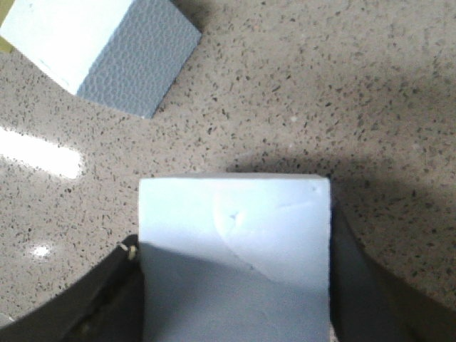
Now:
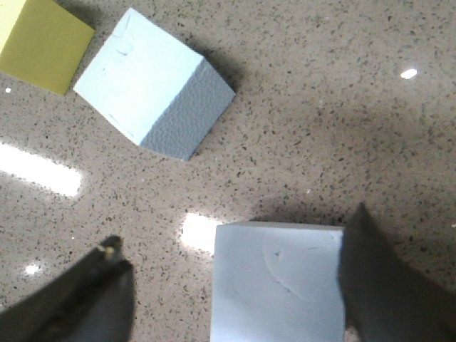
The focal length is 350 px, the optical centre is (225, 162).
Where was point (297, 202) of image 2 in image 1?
[278, 159]
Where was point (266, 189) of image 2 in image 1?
[241, 146]
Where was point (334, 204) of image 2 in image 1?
[321, 158]
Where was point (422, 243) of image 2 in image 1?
[427, 198]
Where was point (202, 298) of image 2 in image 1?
hidden
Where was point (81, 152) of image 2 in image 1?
[33, 116]
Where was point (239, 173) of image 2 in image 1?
[210, 129]
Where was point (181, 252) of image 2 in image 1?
hidden
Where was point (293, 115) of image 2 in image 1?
[271, 54]
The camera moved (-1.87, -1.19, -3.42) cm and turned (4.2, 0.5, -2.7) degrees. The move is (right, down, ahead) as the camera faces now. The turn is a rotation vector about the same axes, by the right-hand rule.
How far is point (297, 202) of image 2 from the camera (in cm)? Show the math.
In image 1: (278, 159)
Lens distortion: small
Corrected for the turn = (278, 159) rotated by (-4.2, -0.5, 2.7) degrees = (274, 187)
Parallax in x = 274 − 297 = -23 px
Pixels from centre = 274 − 225 = 49 px
Depth = (focal length × move right − pixels from centre × move ahead) ÷ parallax = (350 × (-1.87) − 49 × (-3.42)) ÷ (-23) = (-654.5 − (-167.58)) ÷ (-23) = -486.92 ÷ (-23) = 21.2 cm
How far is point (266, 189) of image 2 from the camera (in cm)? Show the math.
In image 1: (241, 146)
Lens distortion: small
Corrected for the turn = (241, 146) rotated by (-4.2, -0.5, 2.7) degrees = (238, 172)
Parallax in x = 238 − 266 = -28 px
Pixels from centre = 238 − 225 = 13 px
Depth = (focal length × move right − pixels from centre × move ahead) ÷ parallax = (350 × (-1.87) − 13 × (-3.42)) ÷ (-28) = (-654.5 − (-44.46)) ÷ (-28) = -610.04 ÷ (-28) = 21.8 cm
